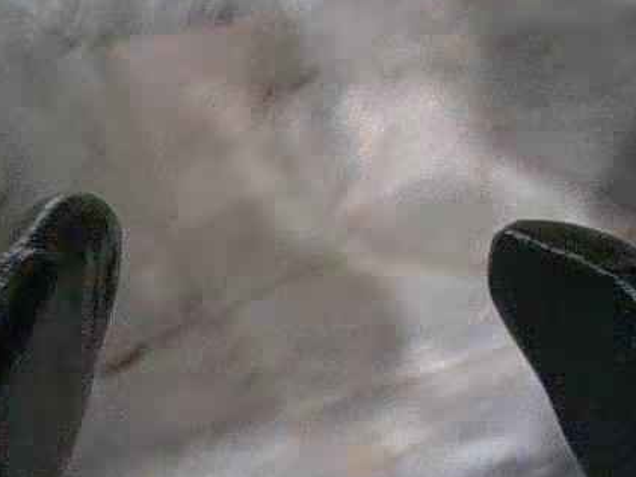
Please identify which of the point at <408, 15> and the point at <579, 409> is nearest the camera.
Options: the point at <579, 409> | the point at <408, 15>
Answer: the point at <579, 409>
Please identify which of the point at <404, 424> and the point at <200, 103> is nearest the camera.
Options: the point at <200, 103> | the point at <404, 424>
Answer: the point at <404, 424>
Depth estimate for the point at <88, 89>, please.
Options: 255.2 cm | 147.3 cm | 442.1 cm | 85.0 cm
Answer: 85.0 cm
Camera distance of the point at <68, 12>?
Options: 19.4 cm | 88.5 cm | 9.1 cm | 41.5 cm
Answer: 88.5 cm
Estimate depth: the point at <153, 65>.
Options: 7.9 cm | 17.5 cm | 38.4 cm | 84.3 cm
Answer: 84.3 cm
